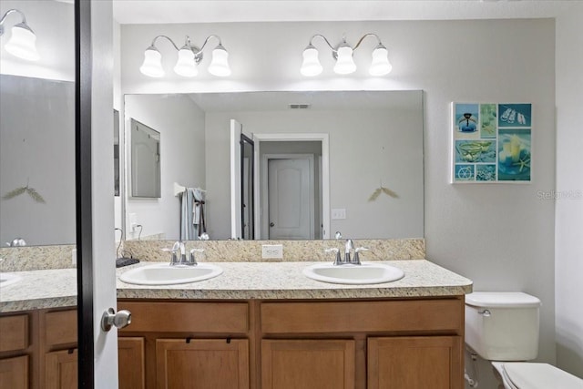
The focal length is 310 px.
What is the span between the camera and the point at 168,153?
2.04 meters

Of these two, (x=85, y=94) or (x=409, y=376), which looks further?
(x=409, y=376)

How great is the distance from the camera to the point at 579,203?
1.79 m

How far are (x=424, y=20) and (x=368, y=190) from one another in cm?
112

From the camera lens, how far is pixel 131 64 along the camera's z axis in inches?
79.0

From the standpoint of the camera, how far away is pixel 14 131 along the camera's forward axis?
1.82ft

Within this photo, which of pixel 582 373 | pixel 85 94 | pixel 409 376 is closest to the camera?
pixel 85 94

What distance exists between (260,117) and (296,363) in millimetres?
1401

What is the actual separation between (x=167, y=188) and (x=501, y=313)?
2109mm

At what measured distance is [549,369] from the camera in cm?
155

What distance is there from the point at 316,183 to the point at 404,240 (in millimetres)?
650

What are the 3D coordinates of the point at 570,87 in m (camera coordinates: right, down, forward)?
(1.65, -0.63, 1.85)

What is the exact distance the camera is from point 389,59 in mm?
1985

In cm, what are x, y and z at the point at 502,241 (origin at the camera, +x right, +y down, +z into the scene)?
(132, 30, 197)

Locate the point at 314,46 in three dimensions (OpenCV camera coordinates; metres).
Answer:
(0.15, -0.95, 2.00)

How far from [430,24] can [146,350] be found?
7.87 ft

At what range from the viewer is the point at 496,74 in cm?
196

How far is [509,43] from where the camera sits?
1.96 m

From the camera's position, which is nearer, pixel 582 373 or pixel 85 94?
pixel 85 94

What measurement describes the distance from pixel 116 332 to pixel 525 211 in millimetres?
2248

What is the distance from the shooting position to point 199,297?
1.39 m

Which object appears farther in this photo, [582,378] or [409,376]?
[582,378]

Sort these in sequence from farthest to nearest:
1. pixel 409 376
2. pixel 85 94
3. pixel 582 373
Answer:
pixel 582 373 → pixel 409 376 → pixel 85 94
